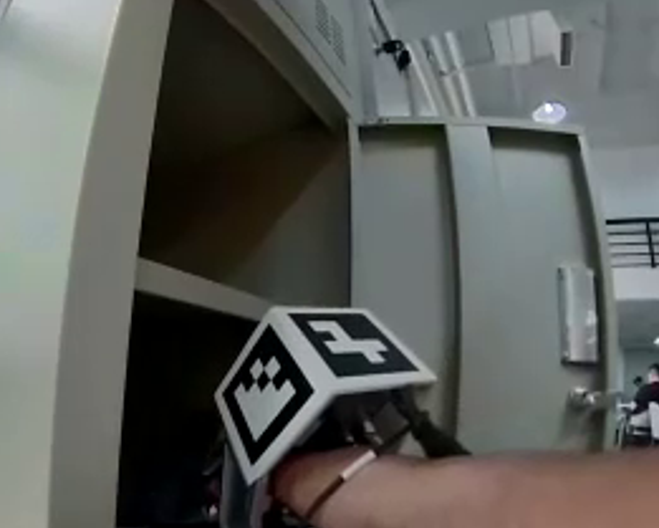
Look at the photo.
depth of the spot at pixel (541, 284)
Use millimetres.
371 mm.
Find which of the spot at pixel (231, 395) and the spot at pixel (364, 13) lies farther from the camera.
The spot at pixel (364, 13).
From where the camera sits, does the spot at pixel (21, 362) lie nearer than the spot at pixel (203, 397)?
Yes.
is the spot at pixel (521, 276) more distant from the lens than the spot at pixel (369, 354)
Yes.
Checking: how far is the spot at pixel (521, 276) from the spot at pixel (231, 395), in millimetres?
302 mm.
